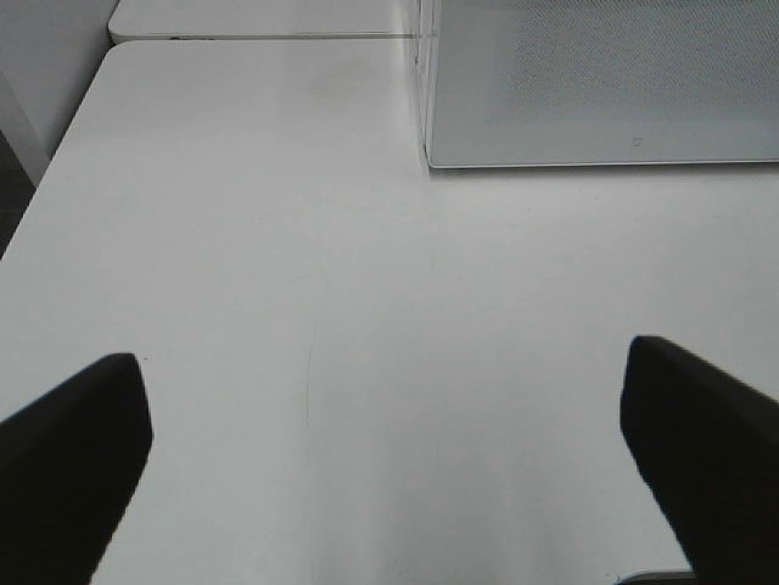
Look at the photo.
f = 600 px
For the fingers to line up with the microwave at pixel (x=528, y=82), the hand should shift 12 centimeters right.
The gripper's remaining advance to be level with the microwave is 38 centimeters.
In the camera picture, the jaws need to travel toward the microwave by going up.
